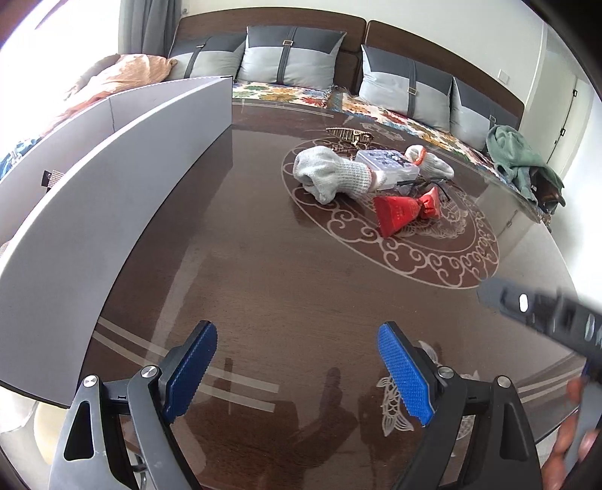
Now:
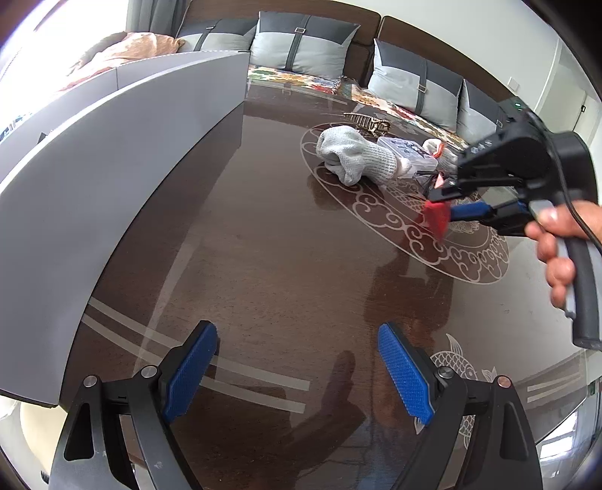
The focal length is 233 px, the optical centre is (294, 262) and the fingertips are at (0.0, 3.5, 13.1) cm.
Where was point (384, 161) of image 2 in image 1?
[358, 177]
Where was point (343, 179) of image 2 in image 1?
[318, 199]
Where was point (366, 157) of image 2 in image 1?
[339, 175]
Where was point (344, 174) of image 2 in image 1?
[318, 194]
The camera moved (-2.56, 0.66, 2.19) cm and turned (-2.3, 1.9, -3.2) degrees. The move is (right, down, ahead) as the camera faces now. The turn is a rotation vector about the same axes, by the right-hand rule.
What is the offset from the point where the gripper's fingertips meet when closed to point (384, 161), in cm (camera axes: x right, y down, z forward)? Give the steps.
In image 1: (358, 177)
Lens distortion: too large to triangulate
Depth by eye: about 21.7 cm
Right of the camera: about 9.5 cm
Down from the camera: about -10.6 cm
From the fingertips = (right, down, depth) - fingertips = (9.5, -10.6, 21.7) - (0.0, 3.5, 13.1) = (9.5, -14.1, 8.6) cm
Would the fingertips close on that exact spot? no
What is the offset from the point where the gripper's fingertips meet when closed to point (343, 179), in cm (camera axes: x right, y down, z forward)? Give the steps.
In image 1: (318, 199)
Lens distortion: small
Corrected for the turn = (318, 199) rotated by (2.3, -1.9, 3.2) degrees = (314, 190)
Disparity in x = 314 - 343 = -29 px
Pixels from centre = 314 - 294 = 20 px
Depth = (focal length * move right - pixels from centre * move ahead) / disparity = (233 * (-2.56) - 20 * 2.19) / (-29) = (-596.48 - 43.8) / (-29) = -640.28 / (-29) = 22.1 cm
Right of the camera: about 4.9 cm
Down from the camera: about -8.3 cm
From the fingertips = (right, down, depth) - fingertips = (4.9, -8.3, 22.1) - (0.0, 3.5, 13.1) = (4.9, -11.8, 9.0) cm
Would the fingertips close on that exact spot? no
